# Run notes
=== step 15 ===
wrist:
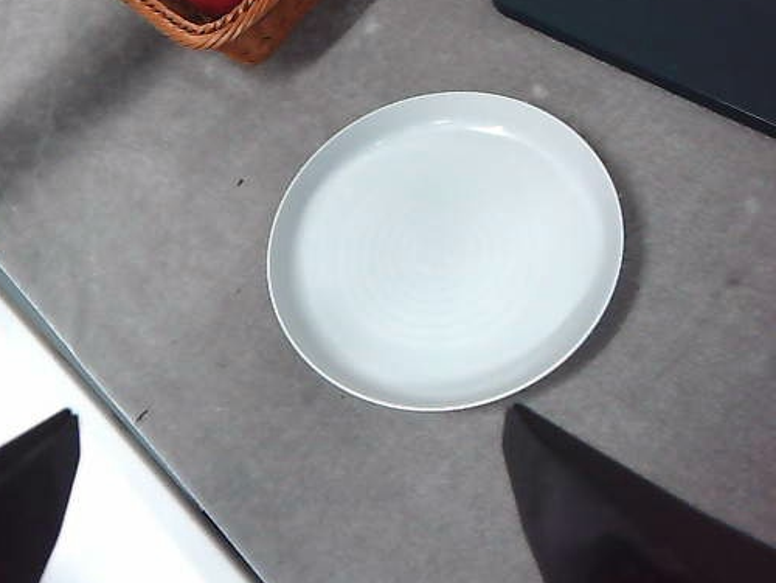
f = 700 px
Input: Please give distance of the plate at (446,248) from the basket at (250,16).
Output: approx. 18.5 cm
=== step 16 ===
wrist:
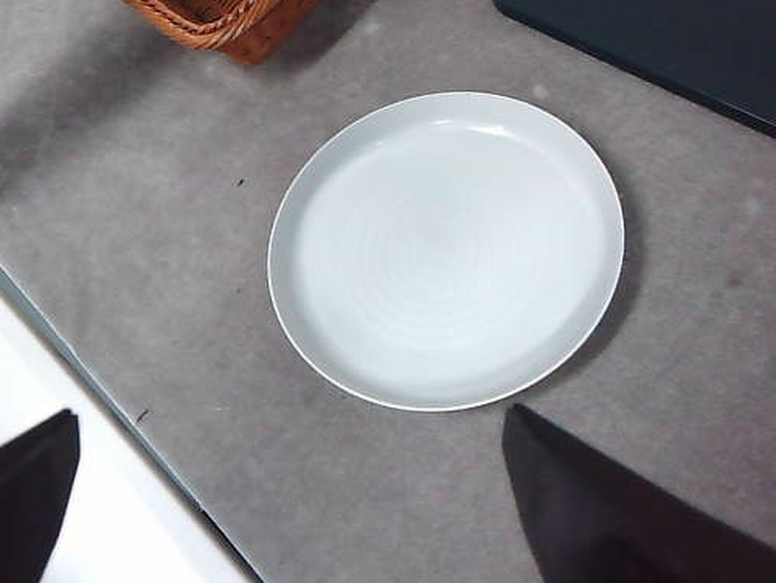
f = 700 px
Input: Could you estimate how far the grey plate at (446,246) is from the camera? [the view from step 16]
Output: approx. 38.1 cm
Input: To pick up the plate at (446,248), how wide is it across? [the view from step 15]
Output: approx. 18.5 cm
